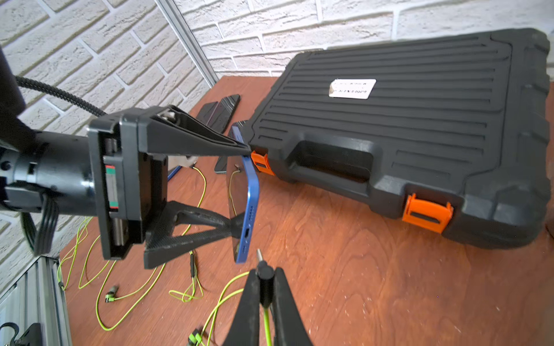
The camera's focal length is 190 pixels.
Operator: Do you think the spot at pixel column 474, row 323 or the charging port located at column 247, row 232 is closer to the camera?
Robot: The charging port located at column 247, row 232
Operator: How much is the distance from the charging port located at column 247, row 232 to the spot at pixel column 309, row 45?
Robot: Approximately 453 millimetres
Operator: I'd like to know the distance between the spot at pixel column 321, row 317 and the spot at pixel column 220, row 107.
Robot: Approximately 532 millimetres
